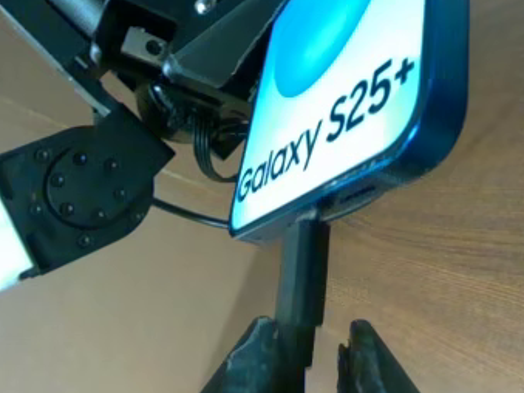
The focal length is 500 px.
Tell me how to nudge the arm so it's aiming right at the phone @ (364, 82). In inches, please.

You'd go 0.3 in to the right and 1.9 in up.

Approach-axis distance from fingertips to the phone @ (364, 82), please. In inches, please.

It's 0.4 in.

